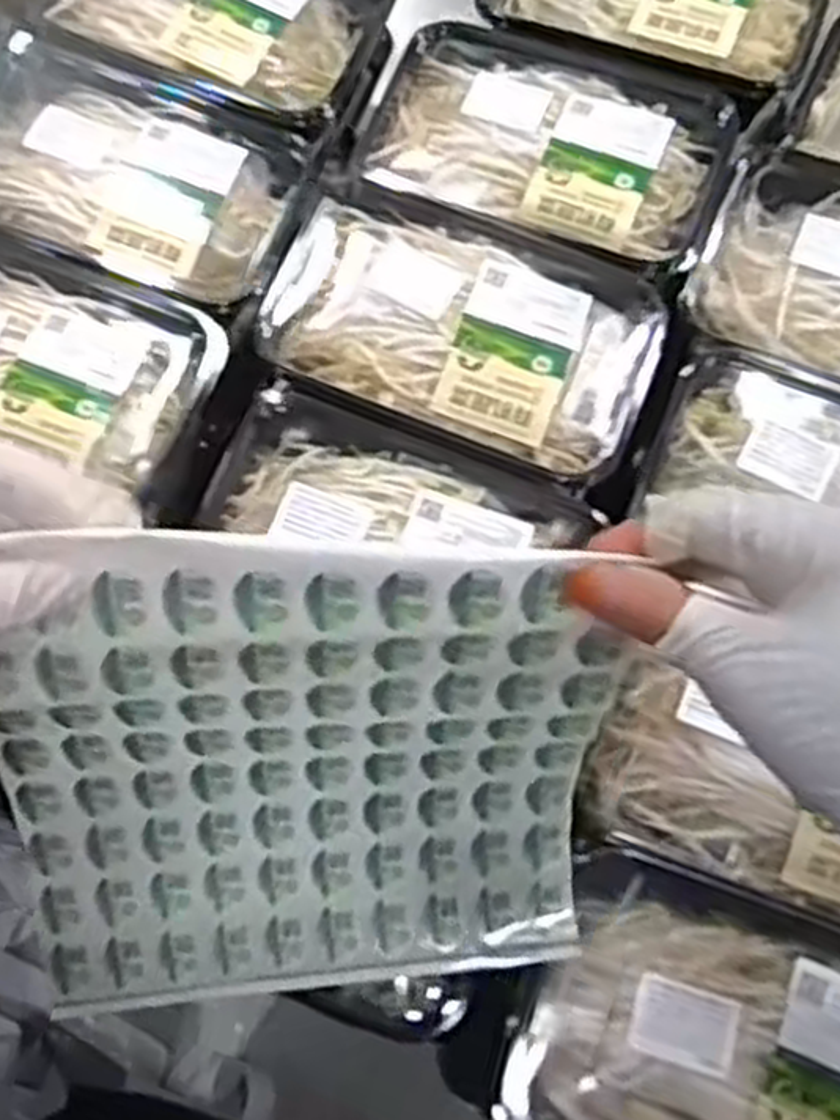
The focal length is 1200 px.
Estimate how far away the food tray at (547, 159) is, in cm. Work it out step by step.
Edges: (387, 87), (719, 190)
Physical size ≈ 18.5 cm
Size in pixels = √((719 − 387)² + (190 − 87)²) = 348 px
Depth = focal length × physical size / size in pixels = 1200 × 18.5 / 348 = 63.8 cm
